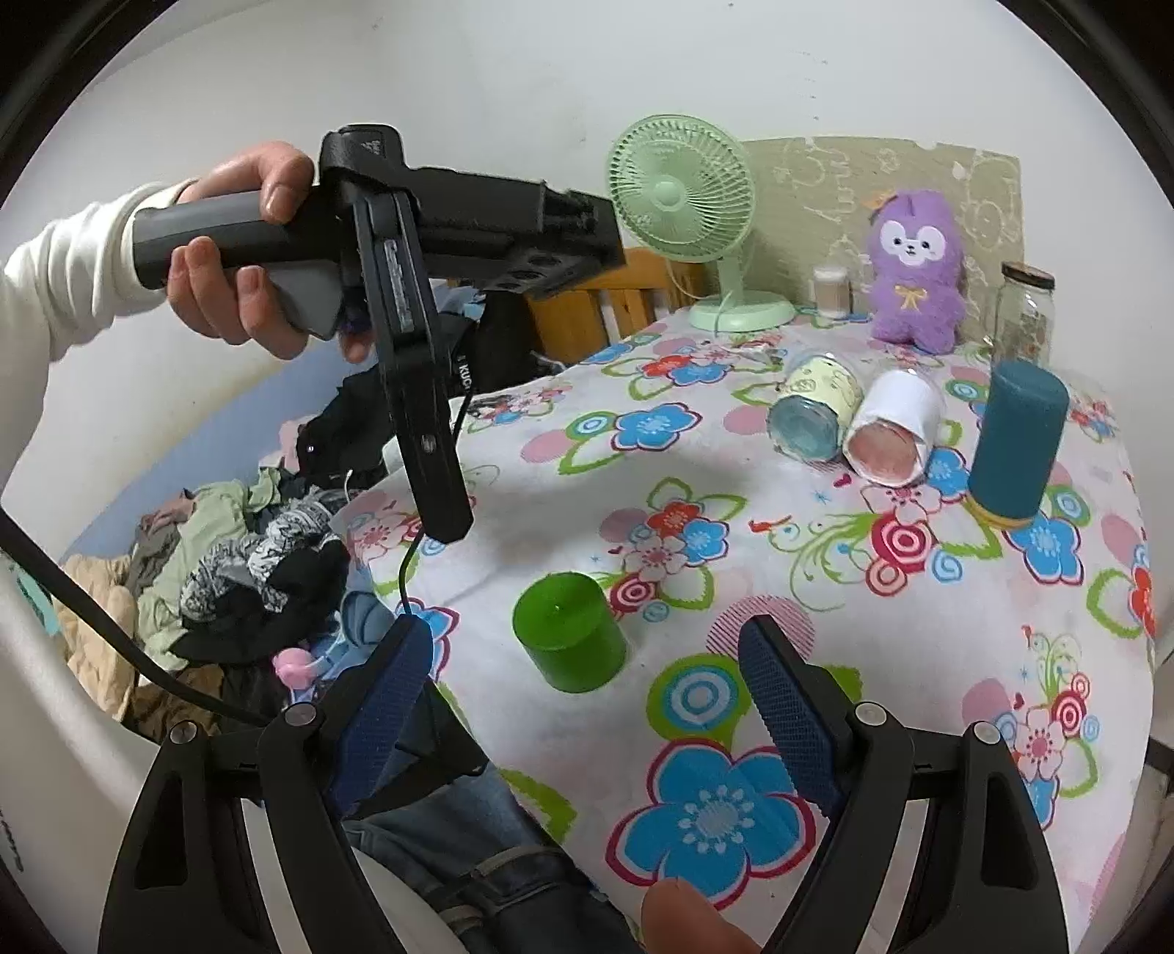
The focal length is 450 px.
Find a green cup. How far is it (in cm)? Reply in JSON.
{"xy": [569, 632], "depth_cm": 20.9}
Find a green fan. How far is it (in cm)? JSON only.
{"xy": [683, 191], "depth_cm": 45.6}
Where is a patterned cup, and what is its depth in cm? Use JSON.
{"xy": [815, 415], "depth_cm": 29.7}
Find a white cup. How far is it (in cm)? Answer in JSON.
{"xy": [892, 430], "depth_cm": 25.7}
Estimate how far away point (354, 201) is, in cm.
10.8
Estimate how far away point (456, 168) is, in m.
0.986
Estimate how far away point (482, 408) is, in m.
0.754
